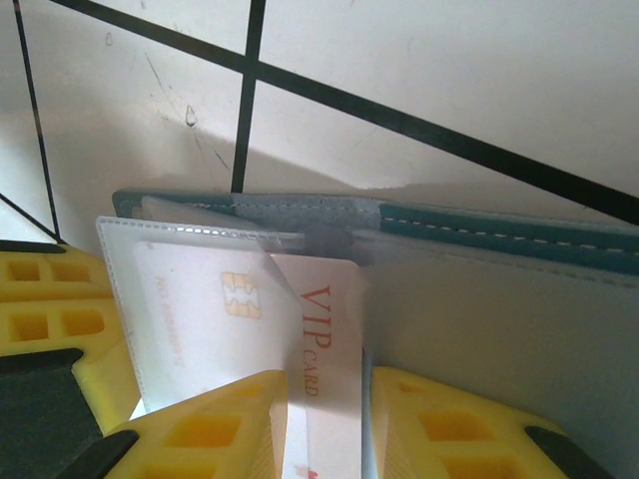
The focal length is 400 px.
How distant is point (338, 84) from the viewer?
3.06 inches

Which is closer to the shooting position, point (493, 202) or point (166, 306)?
point (493, 202)

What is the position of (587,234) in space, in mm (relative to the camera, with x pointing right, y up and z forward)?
(44, 2, 63)

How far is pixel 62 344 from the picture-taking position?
96mm

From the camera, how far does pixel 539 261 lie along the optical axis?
66 mm

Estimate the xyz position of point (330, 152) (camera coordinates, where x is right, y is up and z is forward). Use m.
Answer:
(0.003, 0.020, 0.084)

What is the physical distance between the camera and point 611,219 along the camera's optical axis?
0.061 meters

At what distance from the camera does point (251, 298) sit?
8.7cm

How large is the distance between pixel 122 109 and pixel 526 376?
12.5 cm

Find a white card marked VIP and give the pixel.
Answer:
[323, 329]

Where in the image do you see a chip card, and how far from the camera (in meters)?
[190, 309], 0.095 meters

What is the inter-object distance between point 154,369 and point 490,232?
0.305 feet

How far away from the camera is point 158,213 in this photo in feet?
0.374

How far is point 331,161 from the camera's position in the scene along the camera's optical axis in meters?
0.085

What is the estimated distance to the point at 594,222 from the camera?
6.3 cm

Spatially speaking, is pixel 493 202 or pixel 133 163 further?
pixel 133 163

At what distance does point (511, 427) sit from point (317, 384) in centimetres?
4.2

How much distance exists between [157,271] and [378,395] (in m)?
0.057
